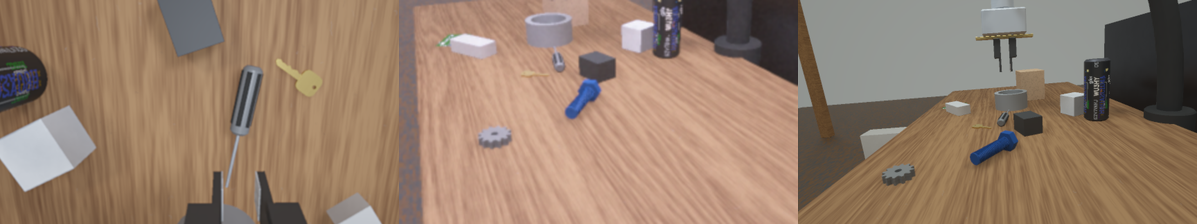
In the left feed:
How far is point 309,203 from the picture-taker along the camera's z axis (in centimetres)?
30.0

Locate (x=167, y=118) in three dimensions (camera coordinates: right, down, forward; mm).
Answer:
(-31, 7, 284)

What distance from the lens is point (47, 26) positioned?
0.268 meters

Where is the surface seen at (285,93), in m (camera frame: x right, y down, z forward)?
(0.086, -0.018, 0.271)

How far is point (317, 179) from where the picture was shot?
0.292 meters

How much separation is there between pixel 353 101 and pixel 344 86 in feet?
0.061

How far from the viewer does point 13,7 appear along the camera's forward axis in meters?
0.265

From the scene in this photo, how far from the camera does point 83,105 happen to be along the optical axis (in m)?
0.285

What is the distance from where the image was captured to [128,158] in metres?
0.297

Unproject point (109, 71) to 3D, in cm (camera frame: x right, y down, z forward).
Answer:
(-8.5, -3.8, 27.5)

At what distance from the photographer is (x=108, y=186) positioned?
12.07 inches

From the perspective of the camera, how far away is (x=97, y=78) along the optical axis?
10.92 inches

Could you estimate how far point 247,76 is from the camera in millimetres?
250
